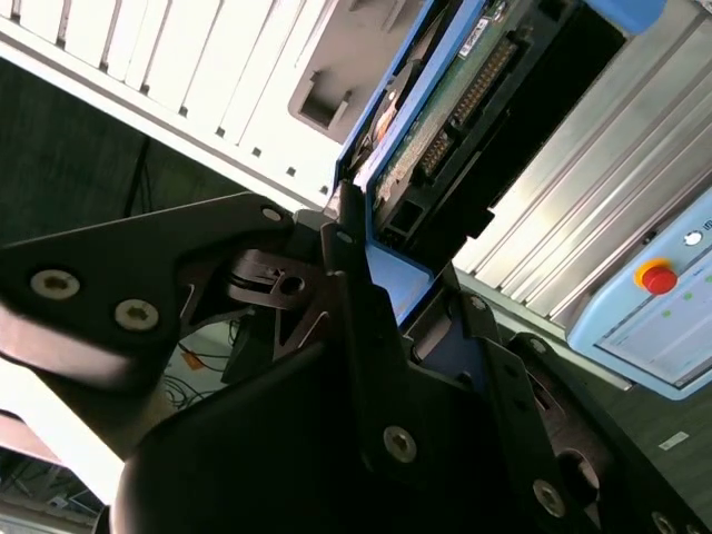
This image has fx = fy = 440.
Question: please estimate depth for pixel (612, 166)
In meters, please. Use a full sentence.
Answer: From the viewpoint of this photo, pixel (612, 166) is 0.439 m away.

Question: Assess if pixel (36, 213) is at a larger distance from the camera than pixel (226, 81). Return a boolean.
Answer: true

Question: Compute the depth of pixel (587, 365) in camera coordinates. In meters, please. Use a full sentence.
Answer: The distance between the lens and pixel (587, 365) is 0.571 m.

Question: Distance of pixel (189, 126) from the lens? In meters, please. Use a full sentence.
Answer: The picture puts pixel (189, 126) at a depth of 0.437 m.

